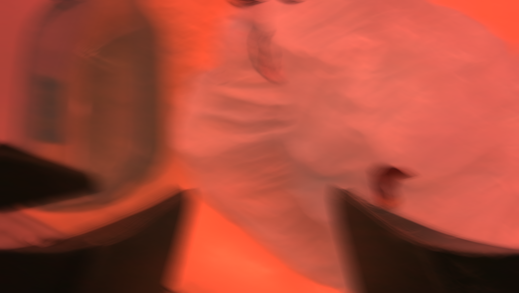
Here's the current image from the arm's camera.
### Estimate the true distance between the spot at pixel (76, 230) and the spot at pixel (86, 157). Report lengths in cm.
The distance of the spot at pixel (76, 230) from the spot at pixel (86, 157) is about 12.8 cm.

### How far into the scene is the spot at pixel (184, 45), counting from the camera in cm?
Looking through the camera, the spot at pixel (184, 45) is about 45.9 cm away.

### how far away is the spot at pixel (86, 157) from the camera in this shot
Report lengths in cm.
The z-distance from the camera to the spot at pixel (86, 157) is 47.9 cm.

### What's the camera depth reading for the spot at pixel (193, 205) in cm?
Along the camera's viewing axis, the spot at pixel (193, 205) is 39.7 cm out.

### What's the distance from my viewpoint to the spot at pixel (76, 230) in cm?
Along the camera's viewing axis, the spot at pixel (76, 230) is 45.9 cm out.

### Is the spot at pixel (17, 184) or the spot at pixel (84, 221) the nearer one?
Looking at the spot at pixel (17, 184) and the spot at pixel (84, 221), what sits nearer the lens is the spot at pixel (17, 184).

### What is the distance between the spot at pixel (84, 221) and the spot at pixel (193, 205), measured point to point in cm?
Straight-line distance, the spot at pixel (84, 221) to the spot at pixel (193, 205): 21.9 cm.

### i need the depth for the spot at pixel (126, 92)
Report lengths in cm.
Along the camera's viewing axis, the spot at pixel (126, 92) is 47.9 cm out.

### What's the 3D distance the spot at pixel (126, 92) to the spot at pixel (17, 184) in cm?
The 3D distance between the spot at pixel (126, 92) and the spot at pixel (17, 184) comes to 34.7 cm.

